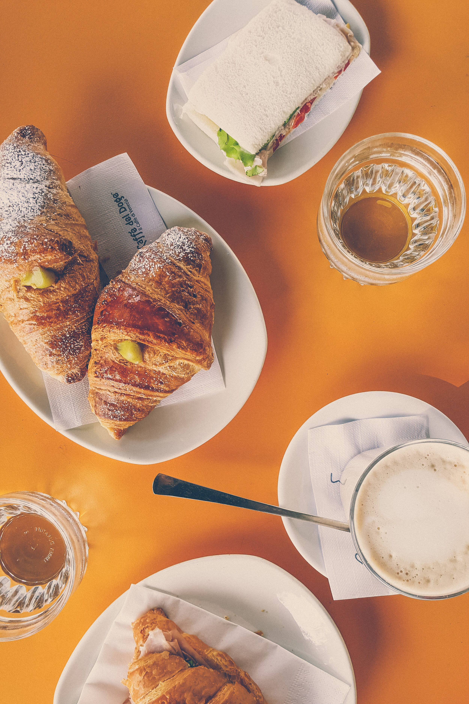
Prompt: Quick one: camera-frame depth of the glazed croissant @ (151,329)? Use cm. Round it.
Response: About 30 centimeters.

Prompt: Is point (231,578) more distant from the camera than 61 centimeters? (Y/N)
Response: N.

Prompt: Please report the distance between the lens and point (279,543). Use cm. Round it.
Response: About 36 centimeters.

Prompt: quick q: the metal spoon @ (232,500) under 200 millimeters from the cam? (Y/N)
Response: N.

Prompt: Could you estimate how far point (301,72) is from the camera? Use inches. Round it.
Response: About 13 inches.

